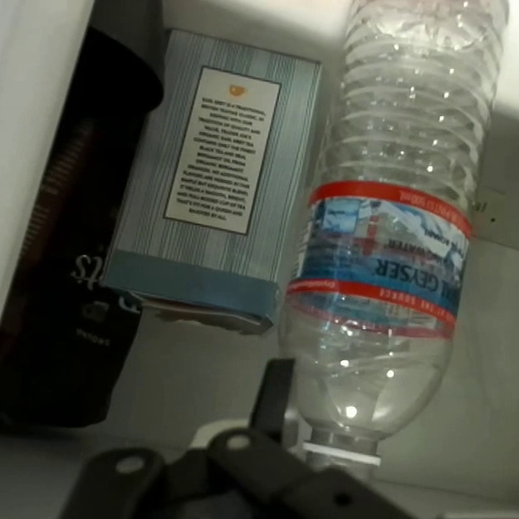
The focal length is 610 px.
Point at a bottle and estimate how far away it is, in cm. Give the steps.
Location: (373, 291)
Opposite edges: (309, 216), (468, 244)
Span in pixels = √((468 - 309)² + (244 - 216)²) = 161 px
Real span ≈ 5.6 cm
Depth = focal length × real span / span in pixels = 610 × 5.6 / 161 = 21.2 cm
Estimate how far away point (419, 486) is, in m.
0.47
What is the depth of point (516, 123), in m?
0.32
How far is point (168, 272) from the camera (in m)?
0.28
